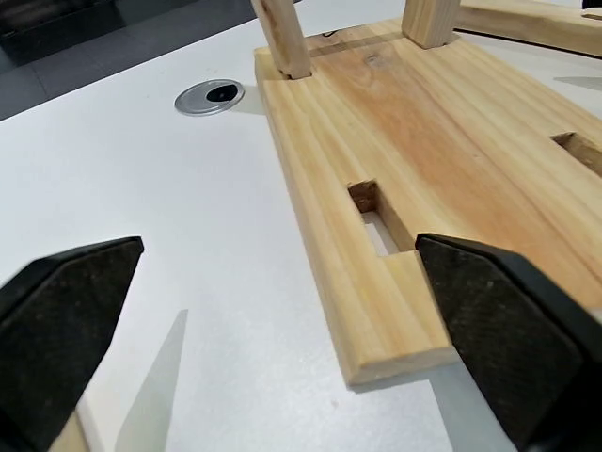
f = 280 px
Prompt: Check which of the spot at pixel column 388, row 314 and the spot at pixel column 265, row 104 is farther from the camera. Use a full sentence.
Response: Depth comparison of the spot at pixel column 388, row 314 and the spot at pixel column 265, row 104: the farther is the spot at pixel column 265, row 104.

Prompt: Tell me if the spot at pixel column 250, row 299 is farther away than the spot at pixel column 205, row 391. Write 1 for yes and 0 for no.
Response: 1

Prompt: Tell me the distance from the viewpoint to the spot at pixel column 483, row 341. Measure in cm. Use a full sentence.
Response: Measured from the camera, the spot at pixel column 483, row 341 is 6.6 cm away.

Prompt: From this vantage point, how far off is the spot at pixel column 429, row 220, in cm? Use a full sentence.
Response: Measured from the camera, the spot at pixel column 429, row 220 is 11.5 cm away.

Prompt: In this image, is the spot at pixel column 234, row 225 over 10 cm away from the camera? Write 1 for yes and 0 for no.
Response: 1

